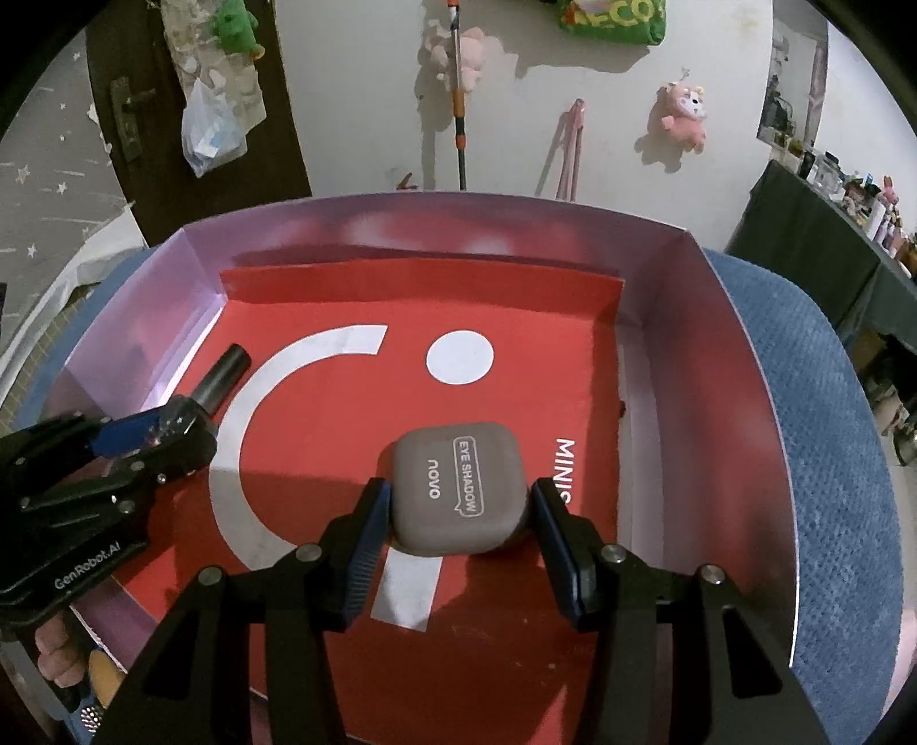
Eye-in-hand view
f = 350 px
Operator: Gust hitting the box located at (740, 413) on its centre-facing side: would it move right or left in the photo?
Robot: right
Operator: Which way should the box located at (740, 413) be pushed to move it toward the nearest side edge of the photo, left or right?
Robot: right
